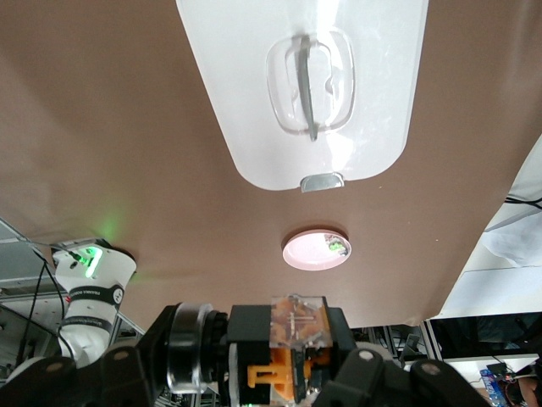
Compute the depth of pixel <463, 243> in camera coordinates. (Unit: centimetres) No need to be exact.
I'd estimate 90 cm.
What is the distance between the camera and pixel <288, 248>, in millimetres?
The depth is 877 mm.
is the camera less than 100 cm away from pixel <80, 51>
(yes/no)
yes
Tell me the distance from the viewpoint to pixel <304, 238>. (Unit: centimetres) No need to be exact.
85 cm or so.
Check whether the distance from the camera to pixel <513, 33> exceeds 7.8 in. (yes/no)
yes
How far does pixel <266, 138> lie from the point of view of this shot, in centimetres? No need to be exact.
Roughly 43 cm.
